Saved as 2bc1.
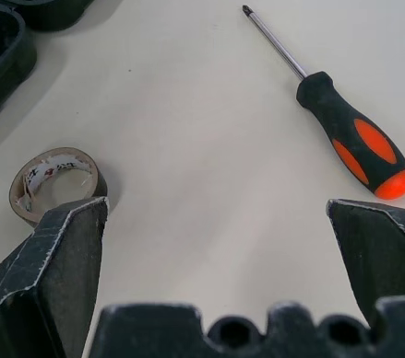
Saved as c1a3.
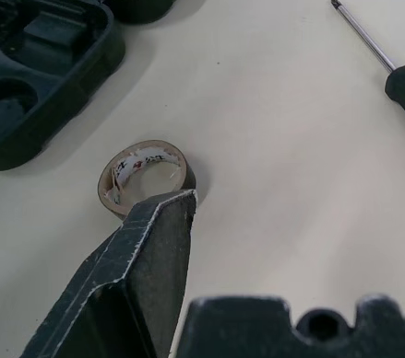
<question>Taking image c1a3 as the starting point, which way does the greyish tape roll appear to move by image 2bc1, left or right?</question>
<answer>left</answer>
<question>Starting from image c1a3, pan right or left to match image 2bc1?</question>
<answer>right</answer>
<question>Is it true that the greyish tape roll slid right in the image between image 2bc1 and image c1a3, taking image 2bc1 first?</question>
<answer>yes</answer>
